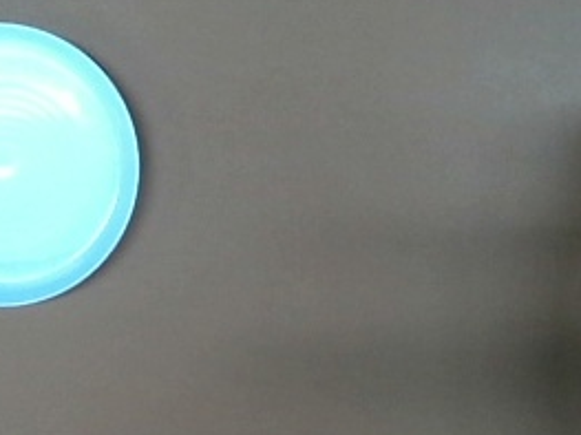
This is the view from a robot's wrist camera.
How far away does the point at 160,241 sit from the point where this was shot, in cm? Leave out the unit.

57.9

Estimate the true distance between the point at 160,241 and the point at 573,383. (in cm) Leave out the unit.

30.3

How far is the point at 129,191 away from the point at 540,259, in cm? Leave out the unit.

28.3

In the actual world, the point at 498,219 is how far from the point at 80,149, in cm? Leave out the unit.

28.6

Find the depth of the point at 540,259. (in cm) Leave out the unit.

61.1

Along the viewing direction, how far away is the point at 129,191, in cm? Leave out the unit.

56.3

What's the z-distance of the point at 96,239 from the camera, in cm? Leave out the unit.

56.4

